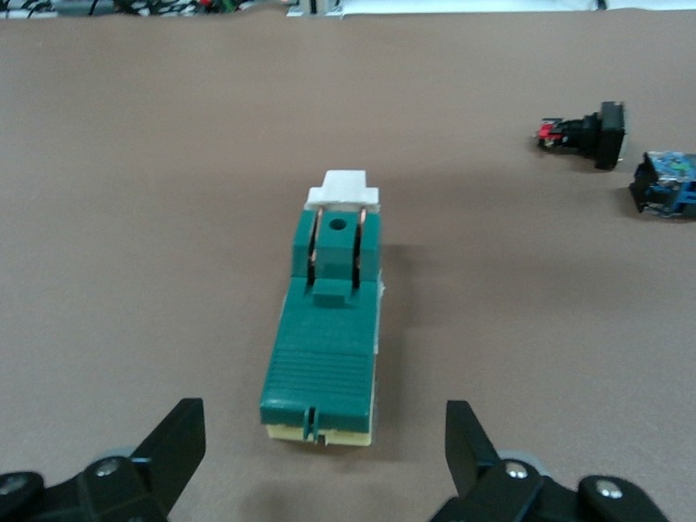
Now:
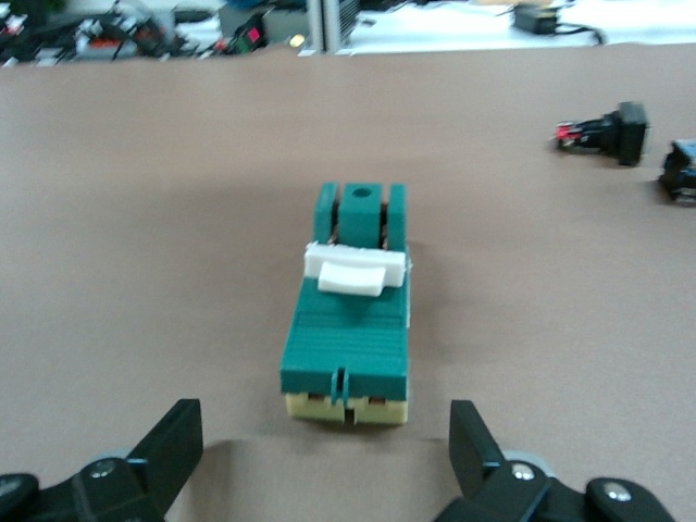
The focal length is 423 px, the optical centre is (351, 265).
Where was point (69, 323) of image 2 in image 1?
[69, 339]
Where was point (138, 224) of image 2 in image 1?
[128, 229]
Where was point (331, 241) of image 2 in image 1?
[307, 273]
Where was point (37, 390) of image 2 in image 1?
[47, 409]
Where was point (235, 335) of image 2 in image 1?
[222, 354]
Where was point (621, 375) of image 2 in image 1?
[560, 400]
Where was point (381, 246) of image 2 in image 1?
[354, 277]
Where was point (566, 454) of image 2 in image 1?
hidden
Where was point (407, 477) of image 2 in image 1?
[367, 494]
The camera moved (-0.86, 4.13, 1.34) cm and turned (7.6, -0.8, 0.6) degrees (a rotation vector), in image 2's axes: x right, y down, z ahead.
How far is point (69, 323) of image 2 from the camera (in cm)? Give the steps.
Same point in image 1: (69, 339)
Lens distortion: small
Corrected for the turn = (69, 339) rotated by (-7.6, 0.8, -0.6) degrees = (69, 401)
Parallax in y = 401 - 323 = 78 px
Pixels from centre = 401 - 265 = 136 px
Depth = (focal length * move down - pixels from centre * move ahead) / parallax = (423 * 4.13 - 136 * 1.34) / 78 = (1746.99 - 182.24) / 78 = 1564.75 / 78 = 20.1 cm
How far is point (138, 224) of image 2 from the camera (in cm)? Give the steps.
Same point in image 1: (128, 229)
Lens distortion: small
Corrected for the turn = (128, 229) rotated by (-7.6, 0.8, -0.6) degrees = (136, 288)
Parallax in y = 288 - 224 = 64 px
Pixels from centre = 288 - 265 = 23 px
Depth = (focal length * move down - pixels from centre * move ahead) / parallax = (423 * 4.13 - 23 * 1.34) / 64 = (1746.99 - 30.82) / 64 = 1716.17 / 64 = 26.8 cm
